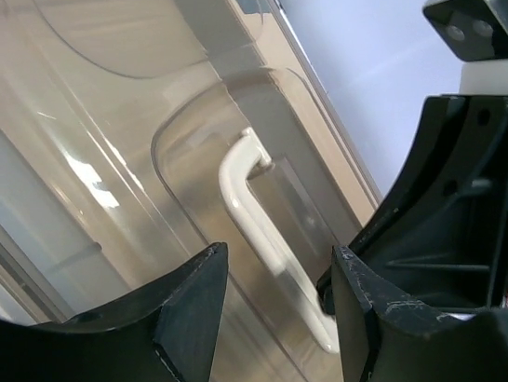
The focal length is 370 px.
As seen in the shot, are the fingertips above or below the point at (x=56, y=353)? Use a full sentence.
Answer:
In the shot, the fingertips are above the point at (x=56, y=353).
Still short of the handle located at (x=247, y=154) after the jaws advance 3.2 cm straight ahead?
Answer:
Yes.
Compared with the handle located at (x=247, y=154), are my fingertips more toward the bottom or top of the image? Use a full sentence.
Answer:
The fingertips are closer to the bottom edge than the handle located at (x=247, y=154).
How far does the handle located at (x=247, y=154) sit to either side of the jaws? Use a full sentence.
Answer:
In the left-right direction, the handle located at (x=247, y=154) is displaced from the claw by 0.6 in left.
